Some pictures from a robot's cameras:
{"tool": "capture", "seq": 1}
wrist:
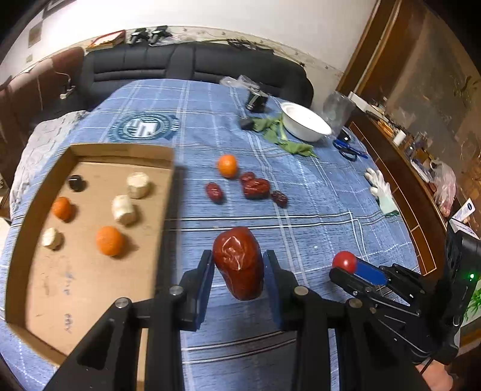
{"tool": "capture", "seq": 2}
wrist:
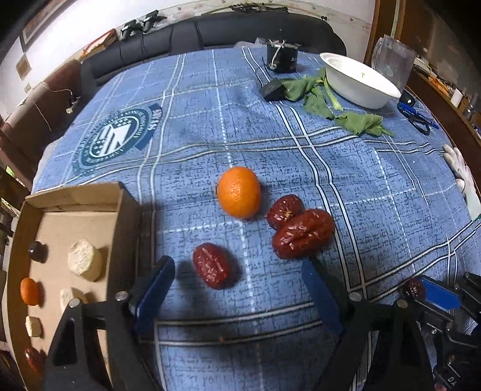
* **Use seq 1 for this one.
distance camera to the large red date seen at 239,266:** 9.8 cm
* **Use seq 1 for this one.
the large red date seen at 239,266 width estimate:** 2.6 cm
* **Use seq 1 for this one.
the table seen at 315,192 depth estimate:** 31.5 cm
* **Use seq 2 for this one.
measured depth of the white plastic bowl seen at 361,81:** 15.7 cm
